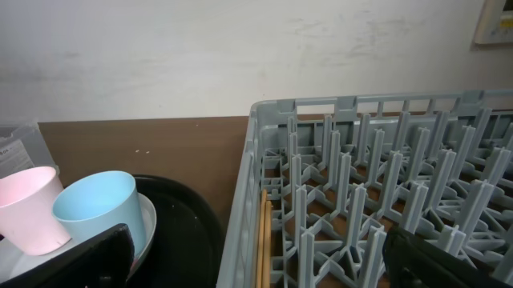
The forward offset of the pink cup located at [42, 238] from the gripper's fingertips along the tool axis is 141 mm.
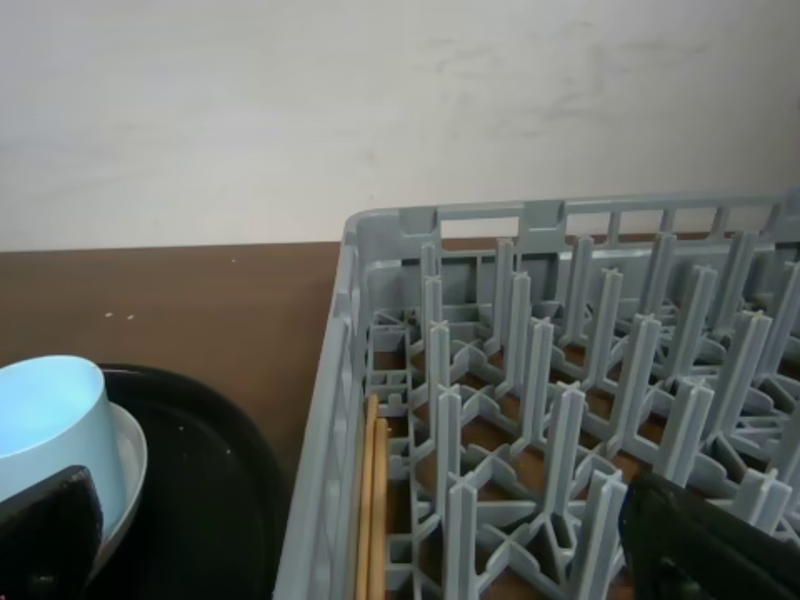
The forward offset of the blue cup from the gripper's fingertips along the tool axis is 158 mm.
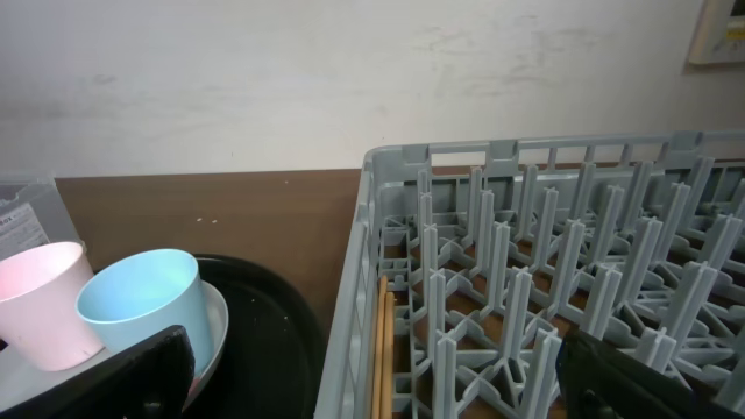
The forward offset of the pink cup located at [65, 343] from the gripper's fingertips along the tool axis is 143 mm.
